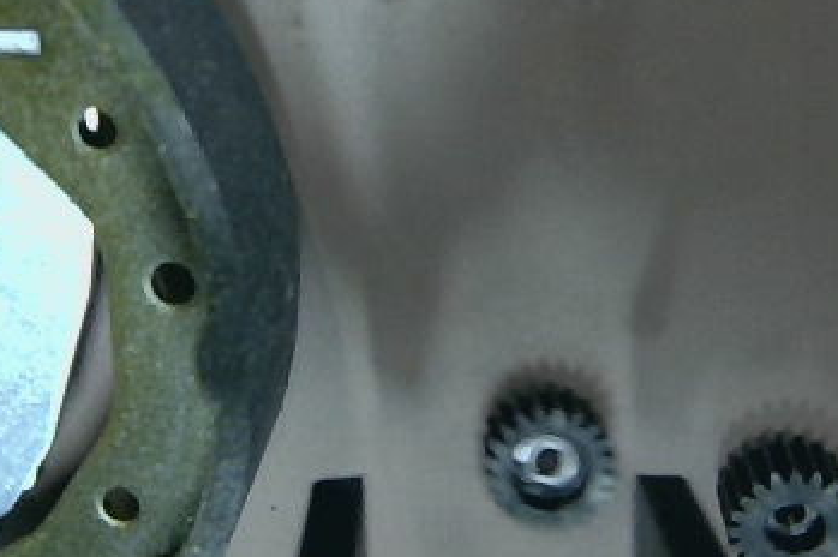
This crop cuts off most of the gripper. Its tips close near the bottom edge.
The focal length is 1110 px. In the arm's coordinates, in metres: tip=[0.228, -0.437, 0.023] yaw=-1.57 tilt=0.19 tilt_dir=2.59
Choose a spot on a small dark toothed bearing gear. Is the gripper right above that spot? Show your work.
Small dark toothed bearing gear: pixel (546, 452)
Where the gripper would land: (504, 437)
Gap right in the picture ~ 0.007 m
Gap up in the picture ~ -0.003 m
Picture right, in the arm's axes = (cos(yaw), sin(yaw)) = (cos(-1.57), sin(-1.57)) = (0.001, -1.000)
Picture up, in the arm's axes = (-sin(yaw), cos(yaw)) = (1.000, 0.001)
Move = gap right * picture right + gap up * picture up = 0.007 * (0.001, -1.000) + (-0.003) * (1.000, 0.001) = (-0.003, -0.007) m
New position = tip + move = (0.228, -0.437) + (-0.003, -0.007) = (0.225, -0.444) m
Length of the move = sqrt((-0.003)**2 + (-0.007)**2) = 0.008 m
Lined up (within 0.02 m)? 0.008 < 0.02, so yes
